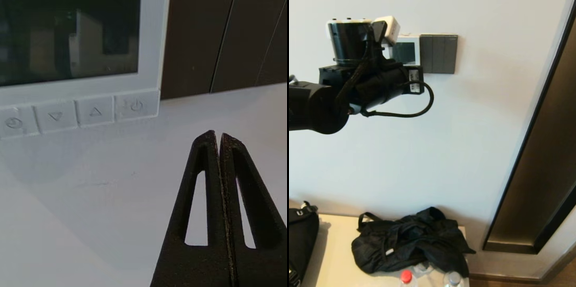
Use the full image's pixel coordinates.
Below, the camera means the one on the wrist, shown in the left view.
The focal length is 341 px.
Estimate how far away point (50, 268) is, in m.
0.239
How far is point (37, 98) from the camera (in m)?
0.130
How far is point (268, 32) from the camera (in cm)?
16.1
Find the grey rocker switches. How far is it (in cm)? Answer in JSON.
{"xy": [241, 24], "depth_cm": 15.0}
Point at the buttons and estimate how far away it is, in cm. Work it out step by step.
Pixel: (53, 117)
Edges: (37, 120), (76, 114)
Apparent size = √((76 − 37)² + (120 − 114)²) = 39 px
True size ≈ 1.5 cm
Depth = focal length × true size ÷ apparent size = 341 × 1.5 ÷ 39 = 13.1 cm
